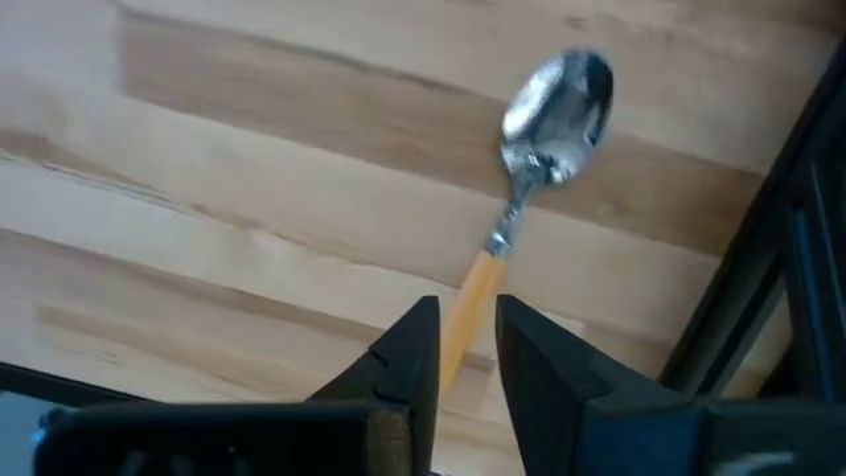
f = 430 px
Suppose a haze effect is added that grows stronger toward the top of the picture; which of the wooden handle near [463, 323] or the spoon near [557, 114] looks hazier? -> the spoon
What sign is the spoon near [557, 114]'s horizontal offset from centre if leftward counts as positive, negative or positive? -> negative
